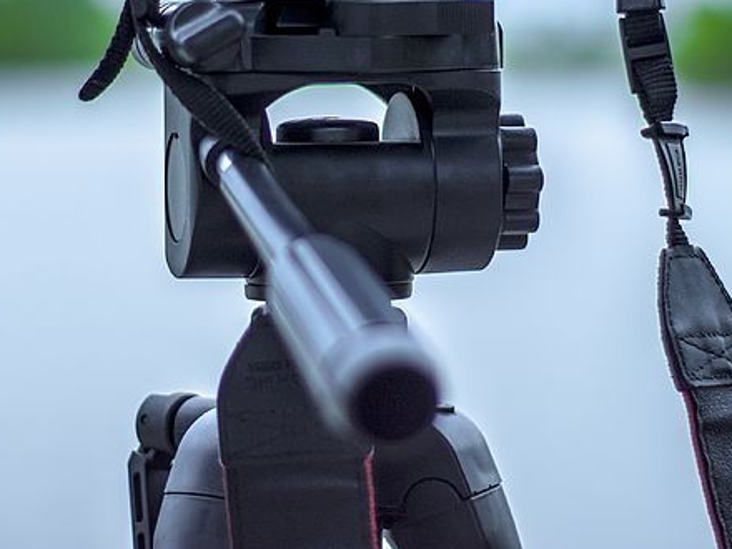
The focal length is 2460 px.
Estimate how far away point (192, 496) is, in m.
0.75
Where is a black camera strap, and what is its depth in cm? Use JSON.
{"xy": [651, 79], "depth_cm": 75.9}
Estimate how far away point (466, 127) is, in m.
0.73
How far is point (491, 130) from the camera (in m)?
0.74
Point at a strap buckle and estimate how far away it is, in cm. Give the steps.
Position in the image: (671, 167)
Endpoints: (662, 120), (681, 220)
Apparent size = sqrt((681 - 662)**2 + (220 - 120)**2) = 102 px
Actual size ~ 3.1 cm
Distance = focal length * actual size / apparent size = 2460 * 3.1 / 102 = 74.8 cm
